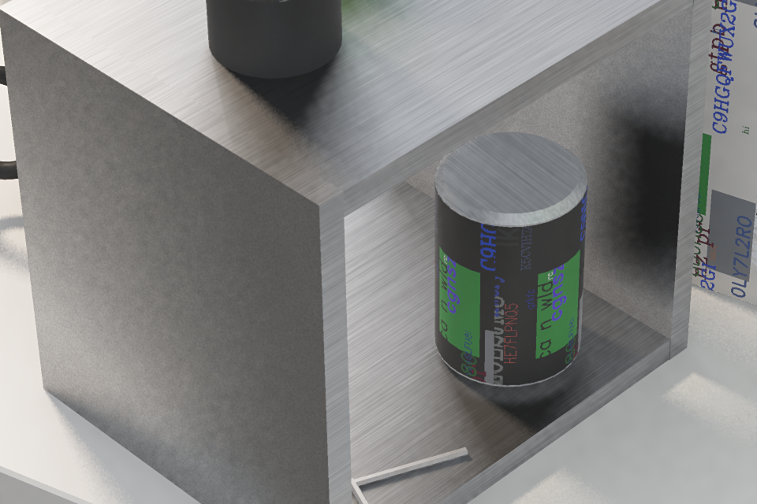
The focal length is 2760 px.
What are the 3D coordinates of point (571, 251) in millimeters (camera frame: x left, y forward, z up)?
(-93, 1339, 0)

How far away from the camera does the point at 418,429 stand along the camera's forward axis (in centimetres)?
135.7

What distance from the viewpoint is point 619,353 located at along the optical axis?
140.0 centimetres

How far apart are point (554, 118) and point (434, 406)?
159 millimetres

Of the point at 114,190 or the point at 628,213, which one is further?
the point at 628,213

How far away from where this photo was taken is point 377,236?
4.848ft

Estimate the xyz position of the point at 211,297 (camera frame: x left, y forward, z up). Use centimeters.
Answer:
(7.5, 124.0, -2.0)

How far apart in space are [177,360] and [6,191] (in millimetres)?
283

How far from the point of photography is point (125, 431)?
1.362 metres

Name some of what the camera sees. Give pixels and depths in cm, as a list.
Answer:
- hex key [402,471]: 133.0 cm

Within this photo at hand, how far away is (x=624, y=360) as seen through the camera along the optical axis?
139.6cm

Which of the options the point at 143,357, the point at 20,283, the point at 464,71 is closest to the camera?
the point at 464,71

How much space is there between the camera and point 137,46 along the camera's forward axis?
123.6cm

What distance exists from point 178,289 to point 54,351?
0.469 ft

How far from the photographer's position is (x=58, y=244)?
4.341ft

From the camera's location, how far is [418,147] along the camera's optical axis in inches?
46.26

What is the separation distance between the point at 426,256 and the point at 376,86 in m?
0.267

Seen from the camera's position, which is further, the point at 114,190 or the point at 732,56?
the point at 732,56
